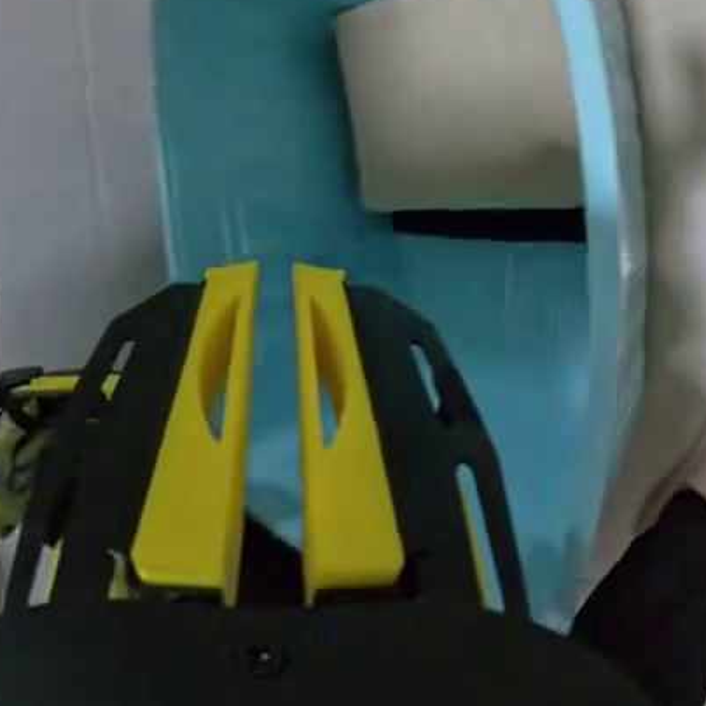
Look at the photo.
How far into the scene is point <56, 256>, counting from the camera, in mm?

Approx. 498 mm

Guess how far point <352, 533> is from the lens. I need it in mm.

Approx. 69 mm

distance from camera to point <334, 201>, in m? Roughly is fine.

Approx. 0.56 m

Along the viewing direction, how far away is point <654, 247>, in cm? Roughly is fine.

Approx. 48 cm

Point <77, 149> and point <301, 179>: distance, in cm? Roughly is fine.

Approx. 28 cm

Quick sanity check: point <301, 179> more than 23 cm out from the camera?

Yep

